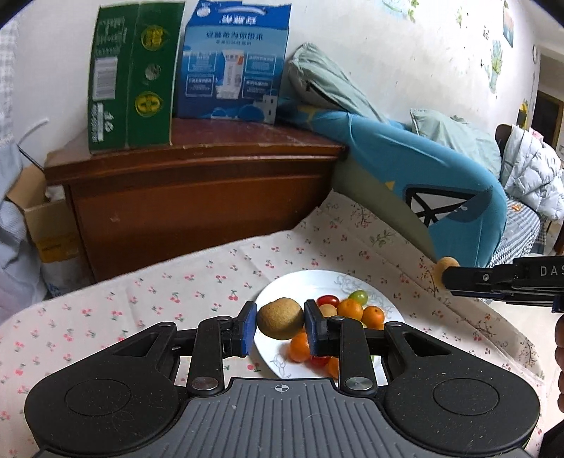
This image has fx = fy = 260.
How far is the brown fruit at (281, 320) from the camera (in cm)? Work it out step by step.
Actual span ≈ 2.3 cm
Opposite edges: (273, 301), (289, 339)
Span in the image = sqrt((289 - 273)^2 + (339 - 301)^2) = 41 px
Depth = focal length * actual span / span in the image = 260 * 2.3 / 41 = 14.6 cm
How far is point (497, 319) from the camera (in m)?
0.28
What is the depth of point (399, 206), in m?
0.38
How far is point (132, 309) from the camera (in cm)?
28.3
